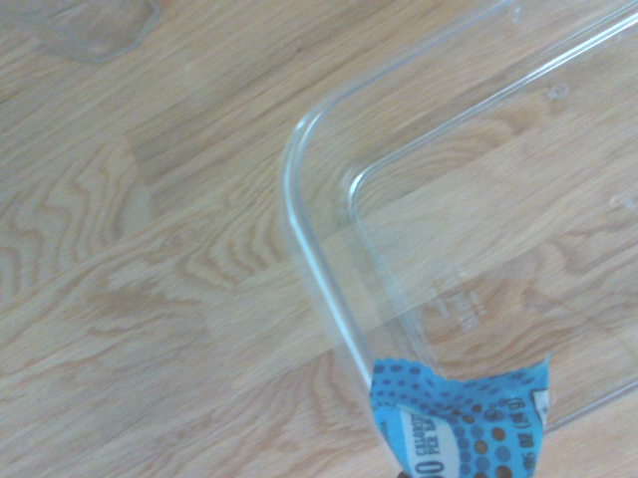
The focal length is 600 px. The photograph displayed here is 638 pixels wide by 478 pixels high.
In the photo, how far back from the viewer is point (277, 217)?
12.17 inches

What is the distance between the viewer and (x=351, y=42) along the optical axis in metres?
0.312

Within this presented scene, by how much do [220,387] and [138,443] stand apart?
5.2cm

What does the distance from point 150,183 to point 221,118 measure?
2.04 inches

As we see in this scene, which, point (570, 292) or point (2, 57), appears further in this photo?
point (2, 57)

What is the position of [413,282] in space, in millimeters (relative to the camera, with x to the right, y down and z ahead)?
(46, 21, 296)

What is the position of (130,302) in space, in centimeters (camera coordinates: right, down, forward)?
(-9.8, 3.2, 31.7)

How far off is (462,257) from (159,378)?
0.164 metres

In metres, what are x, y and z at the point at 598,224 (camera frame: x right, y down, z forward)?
(0.131, -0.007, 0.285)

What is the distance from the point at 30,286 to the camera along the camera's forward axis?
0.326m

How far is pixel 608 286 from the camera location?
282mm

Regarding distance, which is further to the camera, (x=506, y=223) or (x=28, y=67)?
(x=28, y=67)

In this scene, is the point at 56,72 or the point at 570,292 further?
the point at 56,72

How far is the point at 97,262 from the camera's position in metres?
0.322

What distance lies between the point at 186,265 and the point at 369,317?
9.8 centimetres

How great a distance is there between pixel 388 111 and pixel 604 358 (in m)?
0.156

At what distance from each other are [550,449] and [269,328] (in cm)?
14.4

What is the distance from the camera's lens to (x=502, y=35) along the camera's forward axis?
0.987ft

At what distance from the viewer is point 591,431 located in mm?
279

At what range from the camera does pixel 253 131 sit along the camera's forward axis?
0.315 m

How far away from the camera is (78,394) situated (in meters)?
0.316
